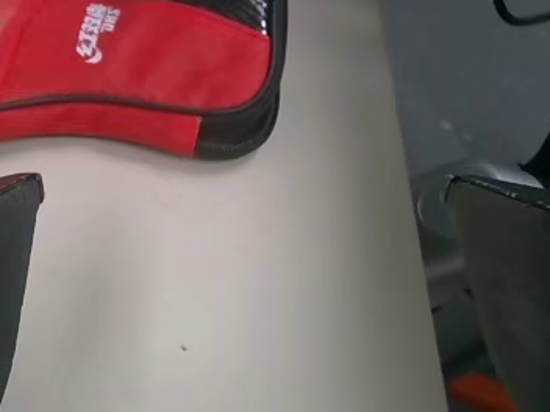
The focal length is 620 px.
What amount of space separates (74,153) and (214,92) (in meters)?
0.060

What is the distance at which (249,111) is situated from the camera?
0.239 metres

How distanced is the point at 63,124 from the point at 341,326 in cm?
12.5

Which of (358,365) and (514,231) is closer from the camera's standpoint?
(514,231)

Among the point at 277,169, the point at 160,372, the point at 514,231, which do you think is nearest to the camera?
the point at 514,231

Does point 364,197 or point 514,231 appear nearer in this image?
point 514,231

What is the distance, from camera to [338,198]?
245 mm

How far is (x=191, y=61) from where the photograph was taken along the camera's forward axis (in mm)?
244

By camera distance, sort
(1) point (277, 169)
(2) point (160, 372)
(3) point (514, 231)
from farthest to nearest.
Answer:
(1) point (277, 169), (2) point (160, 372), (3) point (514, 231)

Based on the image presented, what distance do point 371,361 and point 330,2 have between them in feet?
0.631

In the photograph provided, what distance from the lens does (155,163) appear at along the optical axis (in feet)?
0.781

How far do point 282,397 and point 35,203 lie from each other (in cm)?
12.0

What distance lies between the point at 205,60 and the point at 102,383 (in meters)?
0.130

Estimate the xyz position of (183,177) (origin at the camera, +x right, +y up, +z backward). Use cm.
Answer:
(-3.5, 1.1, -23.7)

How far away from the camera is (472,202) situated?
4.05 inches

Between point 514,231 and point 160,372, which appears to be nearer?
point 514,231

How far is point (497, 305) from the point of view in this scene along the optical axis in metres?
0.095

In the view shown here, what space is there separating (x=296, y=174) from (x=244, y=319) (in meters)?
0.067

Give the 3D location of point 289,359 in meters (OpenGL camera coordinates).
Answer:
(0.004, -0.048, -0.203)

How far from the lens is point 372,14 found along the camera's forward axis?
1.046ft

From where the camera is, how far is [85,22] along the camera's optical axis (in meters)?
0.244

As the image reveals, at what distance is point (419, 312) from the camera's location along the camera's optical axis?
22.2 centimetres

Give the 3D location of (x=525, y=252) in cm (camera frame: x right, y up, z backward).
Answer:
(3.3, -0.6, -8.7)
